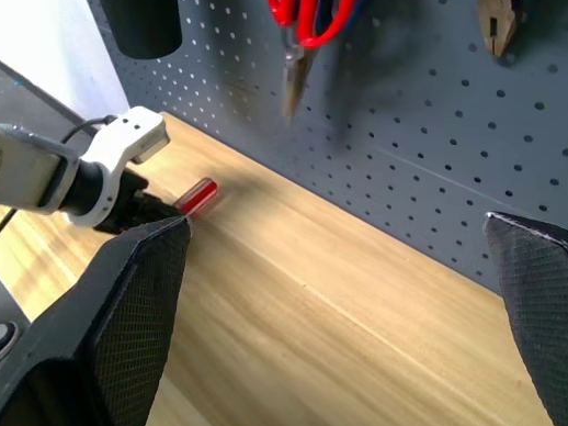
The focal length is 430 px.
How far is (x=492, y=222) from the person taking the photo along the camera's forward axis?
0.100 m

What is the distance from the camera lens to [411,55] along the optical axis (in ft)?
1.007

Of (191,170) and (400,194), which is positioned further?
(191,170)

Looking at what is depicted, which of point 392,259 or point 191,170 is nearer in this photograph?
point 392,259

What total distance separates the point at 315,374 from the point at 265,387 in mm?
41

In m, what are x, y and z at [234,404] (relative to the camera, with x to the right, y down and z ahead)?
(-0.040, 0.152, 0.347)

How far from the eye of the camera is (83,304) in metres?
0.066

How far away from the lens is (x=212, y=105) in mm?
578

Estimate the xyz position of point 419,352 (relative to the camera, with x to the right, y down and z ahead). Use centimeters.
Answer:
(11.1, 11.5, 35.3)

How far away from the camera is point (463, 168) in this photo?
1.151 feet

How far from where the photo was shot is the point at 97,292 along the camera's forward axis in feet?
0.222

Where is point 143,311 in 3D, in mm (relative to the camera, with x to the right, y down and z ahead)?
(-24, 17, 75)

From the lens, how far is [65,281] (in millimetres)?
454

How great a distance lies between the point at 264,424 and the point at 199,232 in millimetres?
218

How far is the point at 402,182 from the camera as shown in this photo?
1.379 feet

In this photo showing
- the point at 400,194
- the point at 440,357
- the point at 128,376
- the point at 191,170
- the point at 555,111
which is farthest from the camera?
the point at 191,170

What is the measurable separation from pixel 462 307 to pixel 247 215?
239 millimetres

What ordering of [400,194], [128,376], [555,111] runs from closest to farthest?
[128,376] < [555,111] < [400,194]

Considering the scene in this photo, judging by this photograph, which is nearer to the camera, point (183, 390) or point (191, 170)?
point (183, 390)

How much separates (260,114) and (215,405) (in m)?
0.319

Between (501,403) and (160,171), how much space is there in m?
0.443

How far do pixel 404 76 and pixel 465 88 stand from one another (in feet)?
0.162

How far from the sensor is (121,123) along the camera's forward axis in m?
0.403
